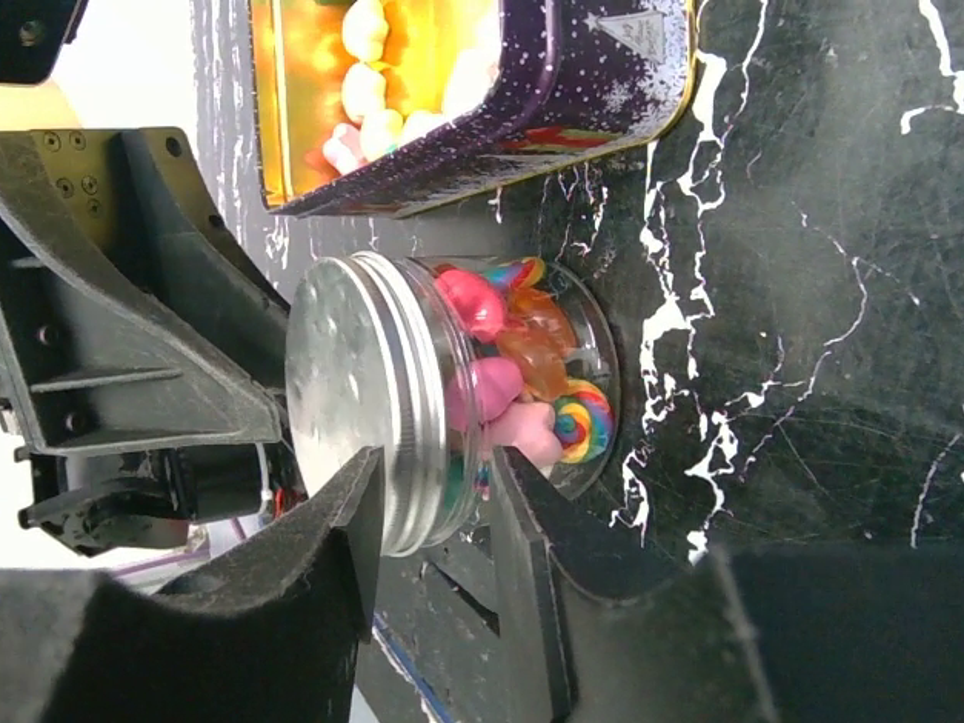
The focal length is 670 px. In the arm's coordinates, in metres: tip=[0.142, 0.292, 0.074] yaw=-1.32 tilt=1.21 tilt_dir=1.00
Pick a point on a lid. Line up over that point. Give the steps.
Lid: pixel (365, 385)
Spot straight below the gripper: (642, 432)
Gap right in the picture ≈ -0.025 m
Gap up in the picture ≈ 0.015 m
Picture right, in the arm's axes = (cos(yaw), sin(yaw)) = (cos(-1.32), sin(-1.32)) = (0.248, -0.969)
Picture up, in the arm's axes = (-sin(yaw), cos(yaw)) = (0.969, 0.248)
Move = gap right · picture right + gap up · picture up = -0.025 · (0.248, -0.969) + 0.015 · (0.969, 0.248) = (0.008, 0.028) m
New position = tip + move = (0.142, 0.292) + (0.008, 0.028) = (0.150, 0.320) m
Length of the move = √(0.008² + 0.028²) = 0.029 m
Lined up before the move (within 0.02 m)? 0.029 ≥ 0.02, so no
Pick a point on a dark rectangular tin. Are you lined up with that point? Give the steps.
Dark rectangular tin: pixel (591, 91)
Spot straight below the gripper: (642, 432)
Gap right in the picture ≈ 0.014 m (as if seen from straight overhead; perspective puts the point's pixel left of the landing spot)
Gap up in the picture ≈ 0.080 m
Picture right, in the arm's axes = (cos(yaw), sin(yaw)) = (cos(-1.32), sin(-1.32)) = (0.248, -0.969)
Picture up, in the arm's axes = (-sin(yaw), cos(yaw)) = (0.969, 0.248)
Move = gap right · picture right + gap up · picture up = 0.014 · (0.248, -0.969) + 0.080 · (0.969, 0.248) = (0.081, 0.006) m
New position = tip + move = (0.142, 0.292) + (0.081, 0.006) = (0.223, 0.298) m
Length of the move = √(0.081² + 0.006²) = 0.081 m
Lined up (within 0.02 m)? 0.081 ≥ 0.02, so no
